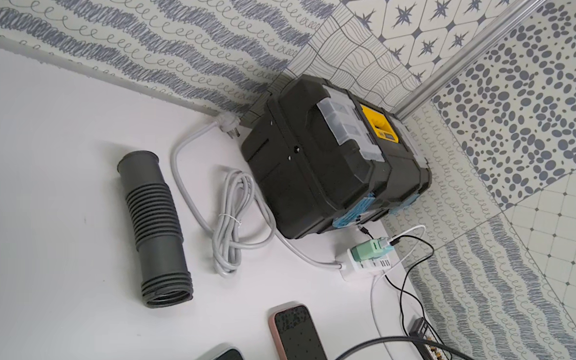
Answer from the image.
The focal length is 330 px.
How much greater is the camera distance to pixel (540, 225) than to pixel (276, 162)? Around 9.5 centimeters, I think.
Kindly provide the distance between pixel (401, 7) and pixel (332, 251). roughly 41.6 centimeters
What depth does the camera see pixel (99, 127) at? About 40.8 centimeters from the camera.
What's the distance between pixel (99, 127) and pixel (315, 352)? ~36.3 centimeters
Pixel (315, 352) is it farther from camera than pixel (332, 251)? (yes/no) No.
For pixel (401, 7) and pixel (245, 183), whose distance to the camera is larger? Pixel (401, 7) is more distant.
